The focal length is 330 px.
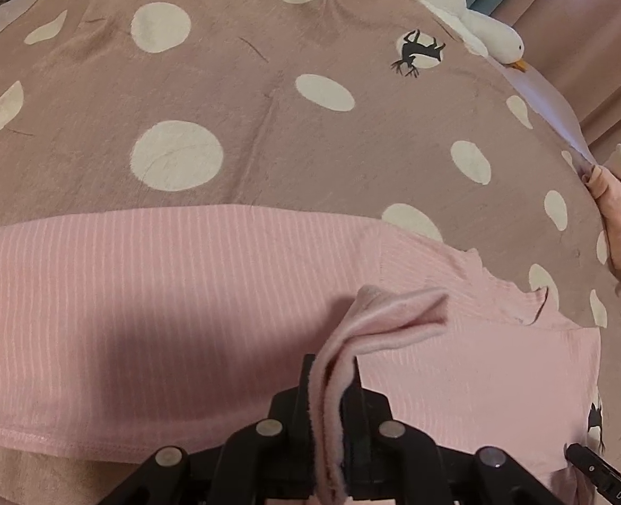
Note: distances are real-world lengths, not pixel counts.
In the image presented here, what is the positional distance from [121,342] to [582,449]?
0.381 metres

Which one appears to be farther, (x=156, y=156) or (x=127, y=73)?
(x=127, y=73)

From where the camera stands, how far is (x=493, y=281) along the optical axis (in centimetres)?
26.8

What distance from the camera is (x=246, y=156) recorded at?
231mm

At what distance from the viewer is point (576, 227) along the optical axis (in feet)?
1.390

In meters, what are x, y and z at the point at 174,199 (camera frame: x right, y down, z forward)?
(-0.086, -0.035, 0.191)

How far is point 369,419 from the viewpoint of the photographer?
0.077m

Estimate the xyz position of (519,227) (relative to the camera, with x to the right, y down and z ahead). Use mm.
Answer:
(262, -38, 349)

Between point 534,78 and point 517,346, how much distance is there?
1039 millimetres

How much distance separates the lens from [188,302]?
162 millimetres

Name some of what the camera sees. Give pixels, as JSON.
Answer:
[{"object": "sleeve cuff", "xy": [384, 323]}]

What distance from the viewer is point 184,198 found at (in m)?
0.194

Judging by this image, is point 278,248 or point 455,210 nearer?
point 278,248

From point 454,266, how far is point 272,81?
245 millimetres

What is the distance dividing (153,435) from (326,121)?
28.2cm

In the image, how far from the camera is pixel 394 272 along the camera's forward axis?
0.228 metres

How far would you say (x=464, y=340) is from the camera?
0.712 ft

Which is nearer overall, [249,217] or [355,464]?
[355,464]
